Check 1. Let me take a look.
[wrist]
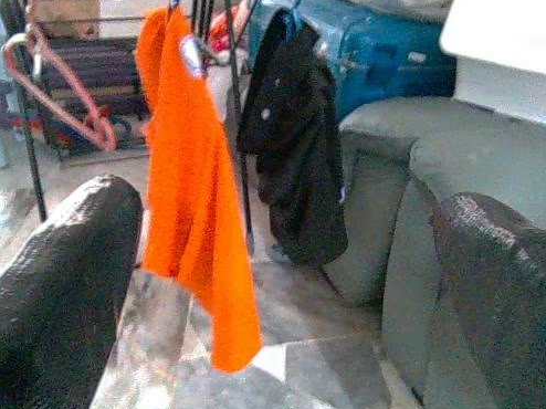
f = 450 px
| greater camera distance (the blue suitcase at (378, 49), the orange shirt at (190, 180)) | blue suitcase |
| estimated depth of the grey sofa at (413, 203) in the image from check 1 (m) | 0.831 |
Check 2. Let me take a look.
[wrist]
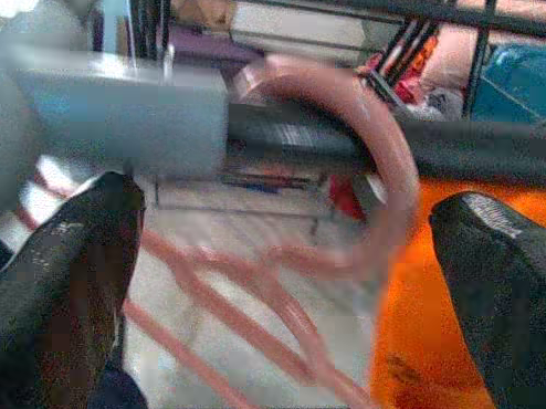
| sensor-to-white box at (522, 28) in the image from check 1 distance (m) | 0.837 |
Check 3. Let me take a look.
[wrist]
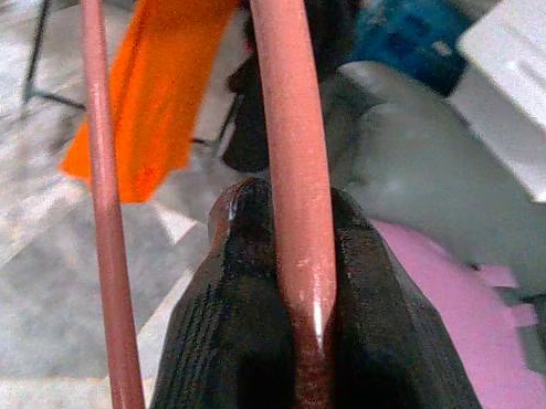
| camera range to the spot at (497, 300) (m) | 0.873 |
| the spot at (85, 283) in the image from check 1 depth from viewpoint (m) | 0.069 |
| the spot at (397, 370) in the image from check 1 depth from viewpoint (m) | 1.006 |
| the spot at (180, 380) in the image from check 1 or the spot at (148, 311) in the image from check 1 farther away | spot at (148, 311) in the image from check 1 |
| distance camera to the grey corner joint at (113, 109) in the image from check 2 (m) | 0.079 |
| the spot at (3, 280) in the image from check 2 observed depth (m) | 0.061 |
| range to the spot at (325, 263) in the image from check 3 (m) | 0.065 |
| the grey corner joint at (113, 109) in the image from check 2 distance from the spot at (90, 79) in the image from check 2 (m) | 0.007 |
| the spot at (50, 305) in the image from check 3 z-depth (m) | 0.854 |
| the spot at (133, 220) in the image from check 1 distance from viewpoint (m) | 0.090 |
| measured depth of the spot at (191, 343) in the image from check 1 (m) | 1.005 |
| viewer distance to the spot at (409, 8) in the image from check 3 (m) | 0.985 |
